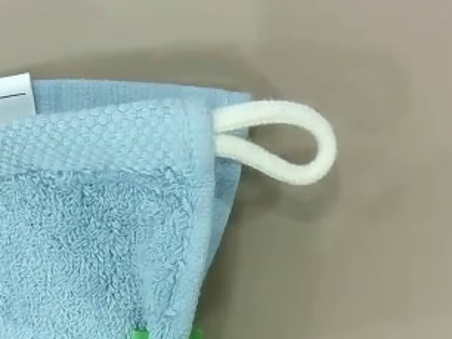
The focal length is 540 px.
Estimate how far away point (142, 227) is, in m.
0.14
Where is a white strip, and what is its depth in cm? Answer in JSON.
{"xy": [259, 113], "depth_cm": 12.3}
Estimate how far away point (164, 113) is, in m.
0.12
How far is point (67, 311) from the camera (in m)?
0.15
